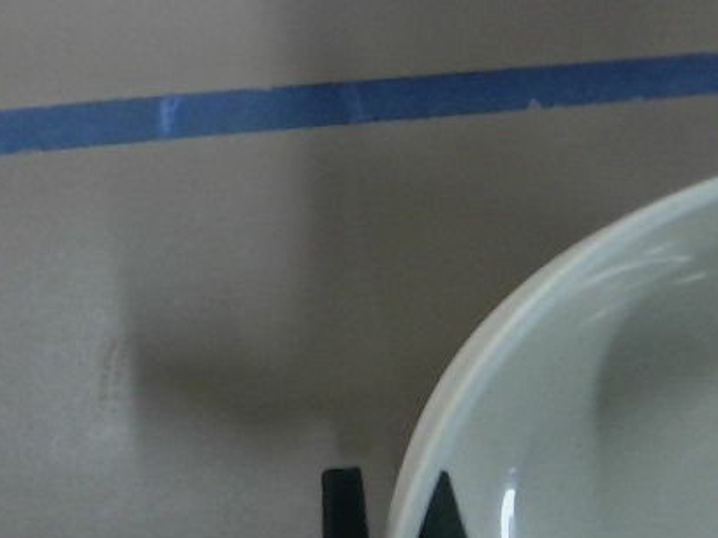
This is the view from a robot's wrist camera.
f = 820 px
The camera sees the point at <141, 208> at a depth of 182 millimetres.
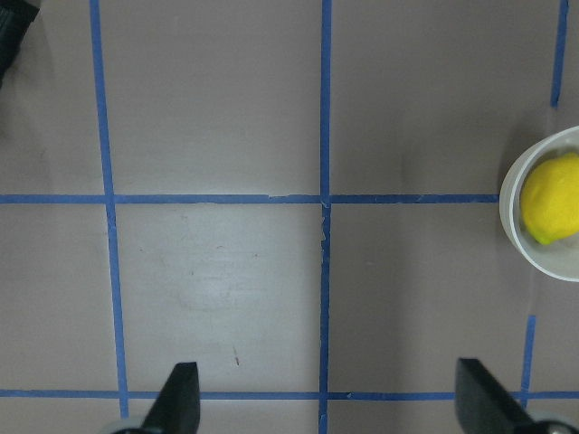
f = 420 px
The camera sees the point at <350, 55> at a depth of 436 millimetres.
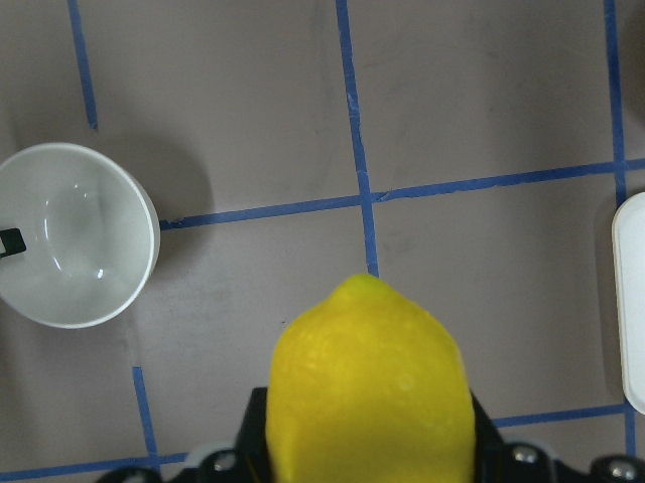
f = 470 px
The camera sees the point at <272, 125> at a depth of 432 millimetres.
